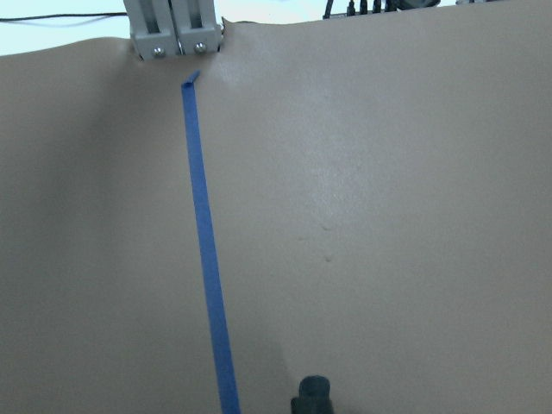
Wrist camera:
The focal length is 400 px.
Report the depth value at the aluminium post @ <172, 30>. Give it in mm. Its depth is about 299 mm.
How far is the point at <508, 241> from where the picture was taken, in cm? Close to 26.4 cm.
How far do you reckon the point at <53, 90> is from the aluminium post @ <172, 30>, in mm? Close to 103 mm.
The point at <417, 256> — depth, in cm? About 25.7 cm.
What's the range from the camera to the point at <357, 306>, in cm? The depth is 24.1 cm.
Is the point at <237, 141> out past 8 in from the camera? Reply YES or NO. YES
